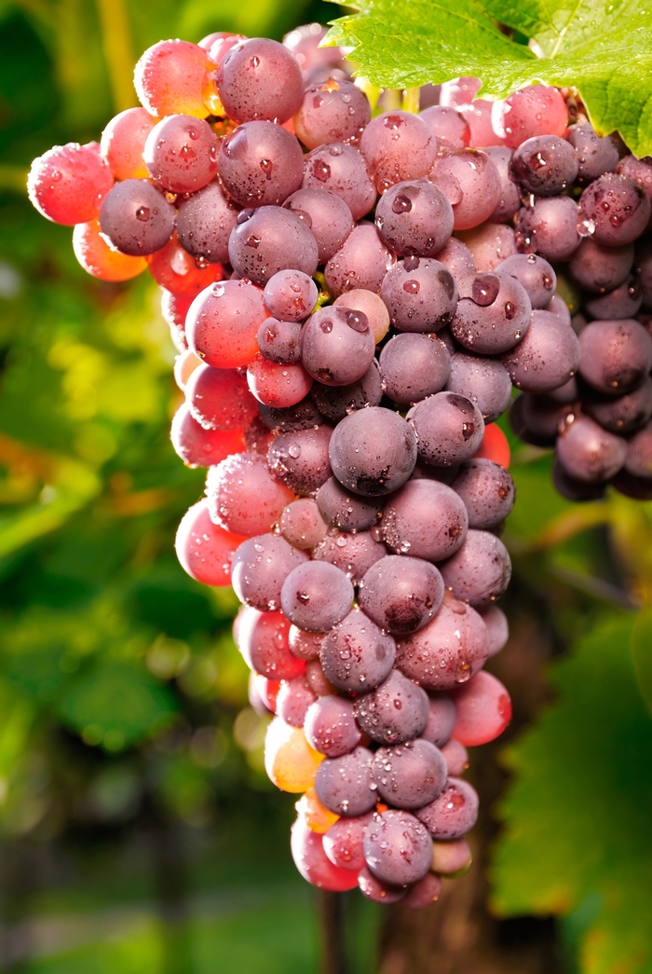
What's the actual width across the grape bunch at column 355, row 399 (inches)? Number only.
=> 4
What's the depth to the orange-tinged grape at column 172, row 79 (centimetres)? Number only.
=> 25
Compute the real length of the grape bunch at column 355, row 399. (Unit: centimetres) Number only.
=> 17
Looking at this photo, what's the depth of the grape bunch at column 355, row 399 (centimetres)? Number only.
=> 25
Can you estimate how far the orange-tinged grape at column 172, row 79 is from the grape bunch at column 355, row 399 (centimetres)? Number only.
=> 7
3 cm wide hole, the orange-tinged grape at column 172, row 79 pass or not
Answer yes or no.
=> yes
